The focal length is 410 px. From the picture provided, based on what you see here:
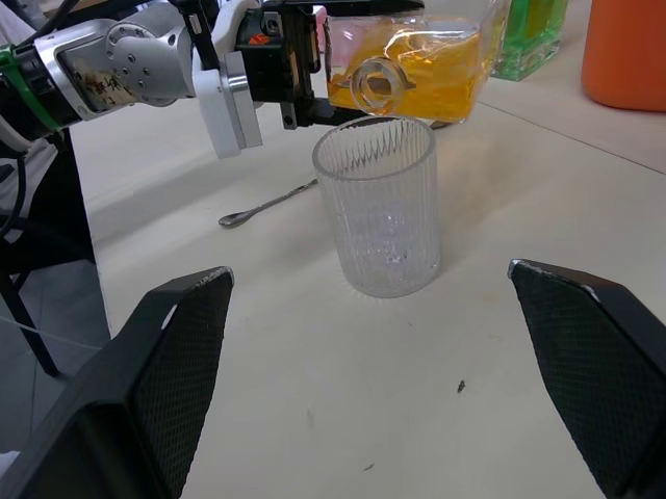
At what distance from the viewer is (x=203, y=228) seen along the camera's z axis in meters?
0.348

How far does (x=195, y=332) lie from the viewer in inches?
3.05

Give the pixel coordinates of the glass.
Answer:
(381, 208)

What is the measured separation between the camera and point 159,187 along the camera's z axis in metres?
0.412

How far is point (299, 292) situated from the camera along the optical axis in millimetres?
276

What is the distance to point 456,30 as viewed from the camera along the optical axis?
0.219 meters

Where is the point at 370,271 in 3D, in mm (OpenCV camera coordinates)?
(22, 15, 243)

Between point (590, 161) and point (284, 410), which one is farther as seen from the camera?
point (590, 161)

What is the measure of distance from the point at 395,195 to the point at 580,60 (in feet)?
1.247

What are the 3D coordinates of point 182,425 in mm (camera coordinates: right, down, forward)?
(-27, 32, 71)

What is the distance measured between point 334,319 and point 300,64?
0.517 ft

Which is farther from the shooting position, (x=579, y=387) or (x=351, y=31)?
(x=351, y=31)

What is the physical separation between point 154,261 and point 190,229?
41 millimetres

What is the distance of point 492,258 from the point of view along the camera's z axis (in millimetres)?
264

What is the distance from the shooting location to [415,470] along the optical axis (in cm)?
18.4

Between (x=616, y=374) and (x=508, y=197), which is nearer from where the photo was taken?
(x=616, y=374)

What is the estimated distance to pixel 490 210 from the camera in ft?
0.972

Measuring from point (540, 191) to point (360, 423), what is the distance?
214mm
